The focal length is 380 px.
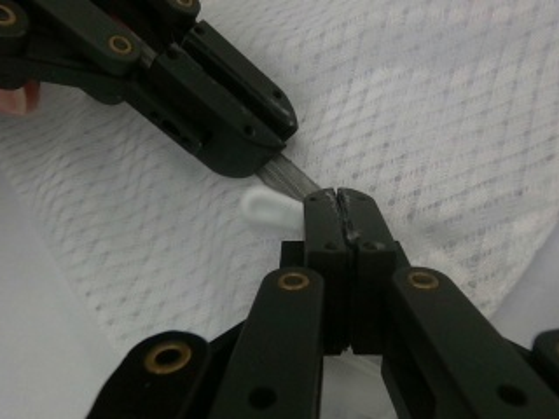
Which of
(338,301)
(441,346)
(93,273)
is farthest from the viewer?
(93,273)

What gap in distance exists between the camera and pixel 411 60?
0.129 metres

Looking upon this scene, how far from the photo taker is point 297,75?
142mm

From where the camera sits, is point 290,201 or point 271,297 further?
point 290,201

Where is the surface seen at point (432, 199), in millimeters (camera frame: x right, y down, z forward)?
(45, -3, 109)

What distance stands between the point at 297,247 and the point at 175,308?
0.058 meters

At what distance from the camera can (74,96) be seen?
0.591 ft

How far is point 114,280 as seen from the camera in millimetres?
141

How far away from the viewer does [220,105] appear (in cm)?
10.7

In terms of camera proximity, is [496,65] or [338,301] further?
[496,65]

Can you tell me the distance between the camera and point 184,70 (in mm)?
105

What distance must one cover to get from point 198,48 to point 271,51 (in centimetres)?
4.4

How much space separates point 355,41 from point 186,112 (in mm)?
71

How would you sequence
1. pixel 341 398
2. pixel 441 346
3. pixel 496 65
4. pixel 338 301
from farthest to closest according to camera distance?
pixel 496 65
pixel 341 398
pixel 338 301
pixel 441 346

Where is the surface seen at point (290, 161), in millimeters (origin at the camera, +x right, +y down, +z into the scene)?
(4, -17, 131)

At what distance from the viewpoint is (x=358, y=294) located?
7.3 centimetres

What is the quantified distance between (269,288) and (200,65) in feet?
0.262

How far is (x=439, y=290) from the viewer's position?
63 millimetres

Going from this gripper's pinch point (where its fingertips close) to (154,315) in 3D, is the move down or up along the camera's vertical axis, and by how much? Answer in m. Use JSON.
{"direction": "down", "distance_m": 0.027}

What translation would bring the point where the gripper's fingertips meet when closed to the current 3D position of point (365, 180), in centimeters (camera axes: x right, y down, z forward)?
(0.9, -1.6, 0.8)

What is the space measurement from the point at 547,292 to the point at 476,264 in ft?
0.061

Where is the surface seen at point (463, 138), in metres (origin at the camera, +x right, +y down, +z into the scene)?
(0.057, -0.022, 0.113)

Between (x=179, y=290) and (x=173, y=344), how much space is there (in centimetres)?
7.4

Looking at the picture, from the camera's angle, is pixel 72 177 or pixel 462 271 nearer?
pixel 462 271

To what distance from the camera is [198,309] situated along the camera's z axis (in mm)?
111

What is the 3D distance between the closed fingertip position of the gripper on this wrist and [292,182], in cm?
2.6

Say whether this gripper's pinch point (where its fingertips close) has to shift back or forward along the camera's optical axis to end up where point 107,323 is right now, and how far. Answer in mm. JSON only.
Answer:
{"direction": "forward", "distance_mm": 24}
